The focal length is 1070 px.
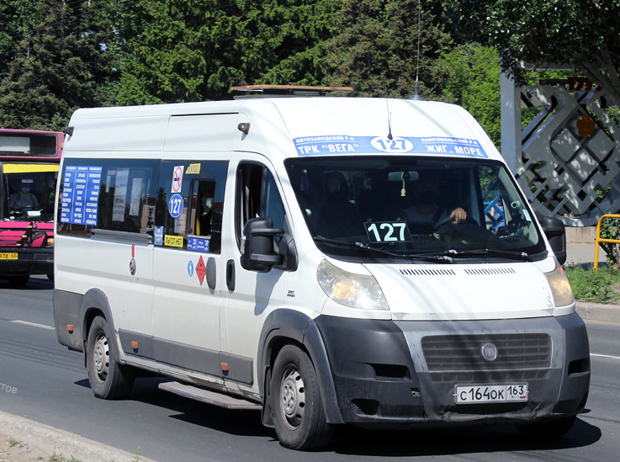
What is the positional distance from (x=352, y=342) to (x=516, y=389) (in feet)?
3.56

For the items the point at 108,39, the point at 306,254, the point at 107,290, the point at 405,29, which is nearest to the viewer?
the point at 306,254

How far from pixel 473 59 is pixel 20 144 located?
712 inches

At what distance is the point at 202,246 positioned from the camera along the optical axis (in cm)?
812

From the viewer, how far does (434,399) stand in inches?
260

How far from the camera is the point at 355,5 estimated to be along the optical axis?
44.6 meters

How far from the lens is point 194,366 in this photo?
26.9ft

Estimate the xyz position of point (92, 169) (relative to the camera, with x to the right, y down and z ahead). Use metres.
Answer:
(-2.02, -0.57, 9.98)

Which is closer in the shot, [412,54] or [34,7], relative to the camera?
[412,54]

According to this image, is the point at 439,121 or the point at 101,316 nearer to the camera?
the point at 439,121

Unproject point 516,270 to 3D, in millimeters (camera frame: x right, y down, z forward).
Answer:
(1371, 262, 7101)

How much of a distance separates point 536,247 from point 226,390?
8.06 feet

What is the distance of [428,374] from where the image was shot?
659cm

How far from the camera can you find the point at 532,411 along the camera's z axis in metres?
6.81

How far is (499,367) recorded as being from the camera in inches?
264

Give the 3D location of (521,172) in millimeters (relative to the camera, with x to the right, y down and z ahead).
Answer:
(5228, -1431, 26421)

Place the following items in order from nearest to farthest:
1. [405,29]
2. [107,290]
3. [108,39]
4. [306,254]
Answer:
[306,254] → [107,290] → [405,29] → [108,39]

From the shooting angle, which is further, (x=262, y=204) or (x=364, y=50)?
(x=364, y=50)

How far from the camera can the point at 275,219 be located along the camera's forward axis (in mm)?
7461

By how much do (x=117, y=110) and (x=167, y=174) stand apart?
1258 millimetres

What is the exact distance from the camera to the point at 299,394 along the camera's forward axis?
277 inches

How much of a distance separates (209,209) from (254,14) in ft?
139

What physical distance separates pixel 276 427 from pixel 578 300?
1037 cm
